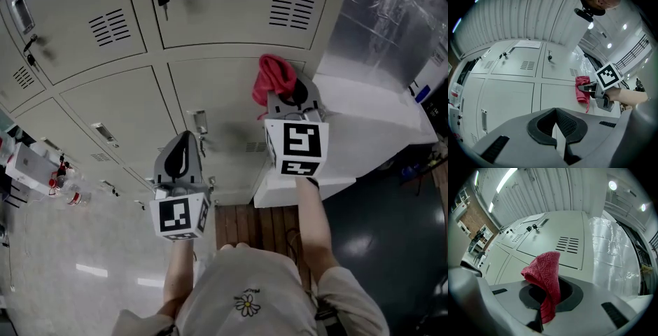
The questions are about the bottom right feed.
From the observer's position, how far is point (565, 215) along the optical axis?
0.28 m

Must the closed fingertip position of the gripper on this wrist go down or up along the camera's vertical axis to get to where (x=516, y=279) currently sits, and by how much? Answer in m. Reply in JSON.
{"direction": "down", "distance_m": 0.036}

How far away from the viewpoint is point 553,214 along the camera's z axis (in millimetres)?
337

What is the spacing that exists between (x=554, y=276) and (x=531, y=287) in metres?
0.04

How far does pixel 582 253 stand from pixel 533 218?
0.46 metres

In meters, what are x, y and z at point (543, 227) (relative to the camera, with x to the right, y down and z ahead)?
(-0.049, -0.126, 0.244)

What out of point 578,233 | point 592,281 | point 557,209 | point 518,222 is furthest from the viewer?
point 557,209

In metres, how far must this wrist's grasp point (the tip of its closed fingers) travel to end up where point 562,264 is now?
0.04

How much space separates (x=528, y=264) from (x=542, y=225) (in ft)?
0.72

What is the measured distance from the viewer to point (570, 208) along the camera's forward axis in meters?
1.01

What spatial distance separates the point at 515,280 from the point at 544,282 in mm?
140

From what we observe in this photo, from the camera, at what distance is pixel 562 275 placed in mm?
108

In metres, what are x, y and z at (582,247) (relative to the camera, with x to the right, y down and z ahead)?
(0.090, -0.012, 0.136)

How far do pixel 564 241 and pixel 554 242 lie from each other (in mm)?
33

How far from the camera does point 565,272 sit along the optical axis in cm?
11.0

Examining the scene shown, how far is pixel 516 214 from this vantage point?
161.3cm

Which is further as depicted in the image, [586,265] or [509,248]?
[509,248]

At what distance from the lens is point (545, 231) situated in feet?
0.72

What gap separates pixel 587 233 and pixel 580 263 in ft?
0.41

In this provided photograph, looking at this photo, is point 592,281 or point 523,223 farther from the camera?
point 523,223

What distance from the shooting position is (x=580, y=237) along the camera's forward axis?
6.20 inches

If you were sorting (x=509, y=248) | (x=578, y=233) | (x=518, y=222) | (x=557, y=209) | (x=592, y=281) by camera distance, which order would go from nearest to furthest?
(x=592, y=281)
(x=578, y=233)
(x=509, y=248)
(x=518, y=222)
(x=557, y=209)

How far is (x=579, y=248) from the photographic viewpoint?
13.6 centimetres

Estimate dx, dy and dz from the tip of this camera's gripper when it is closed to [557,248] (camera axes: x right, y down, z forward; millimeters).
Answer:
(20, -60, 45)

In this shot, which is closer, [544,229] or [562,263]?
[562,263]

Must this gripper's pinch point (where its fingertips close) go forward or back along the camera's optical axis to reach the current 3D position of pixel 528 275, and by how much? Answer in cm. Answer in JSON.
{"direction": "back", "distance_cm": 4.2}

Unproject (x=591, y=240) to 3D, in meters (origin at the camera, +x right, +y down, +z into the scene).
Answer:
(0.130, -0.035, 0.141)
